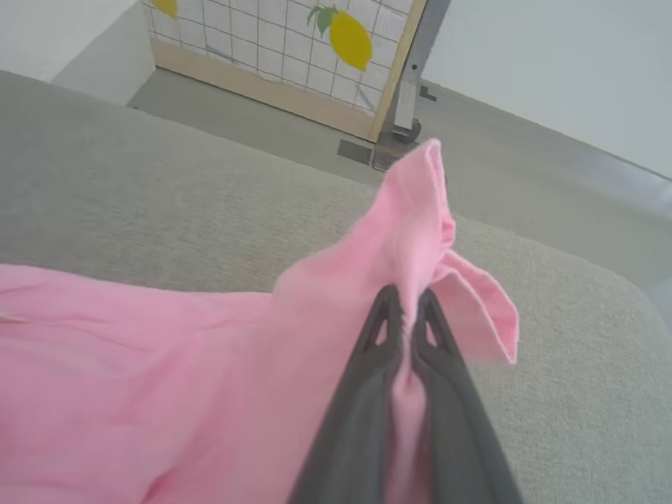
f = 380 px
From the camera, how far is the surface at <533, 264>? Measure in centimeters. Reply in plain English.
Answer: In this image, the depth of the surface at <533, 264> is roughly 31.4 centimeters.
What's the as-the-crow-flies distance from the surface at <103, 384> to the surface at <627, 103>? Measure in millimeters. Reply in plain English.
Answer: The real-world distance between the surface at <103, 384> and the surface at <627, 103> is approximately 1010 millimeters.
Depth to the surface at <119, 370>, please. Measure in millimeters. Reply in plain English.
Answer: The distance between the lens and the surface at <119, 370> is 193 millimeters.
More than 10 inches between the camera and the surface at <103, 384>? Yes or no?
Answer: No
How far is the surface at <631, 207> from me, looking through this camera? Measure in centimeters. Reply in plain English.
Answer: The distance from the camera to the surface at <631, 207> is 97.6 centimeters.
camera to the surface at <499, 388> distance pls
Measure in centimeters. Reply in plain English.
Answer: The distance between the lens and the surface at <499, 388> is 23.9 centimeters.
